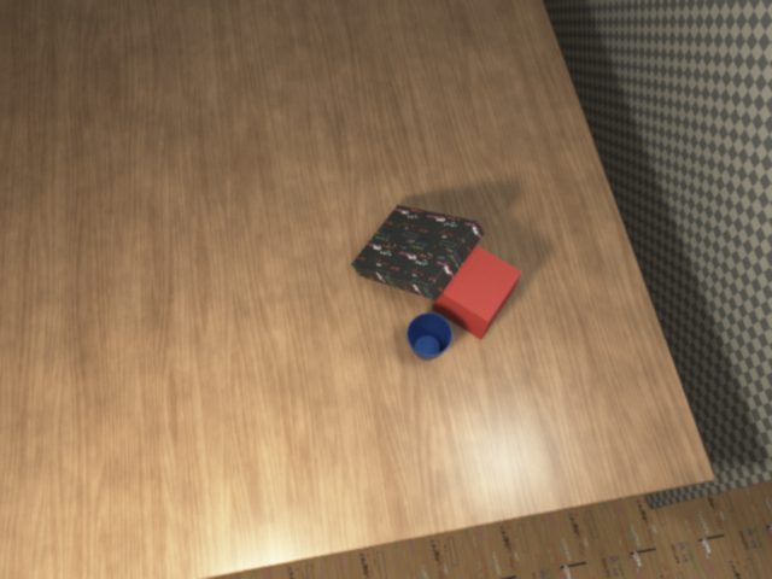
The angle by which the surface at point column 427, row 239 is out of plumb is 57 degrees.
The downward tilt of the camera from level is 67 degrees.
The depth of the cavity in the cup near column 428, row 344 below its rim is 0.06 m.
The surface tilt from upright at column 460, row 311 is 1 degree.
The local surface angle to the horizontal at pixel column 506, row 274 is 0 degrees.
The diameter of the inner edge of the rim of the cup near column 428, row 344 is 0.06 m.
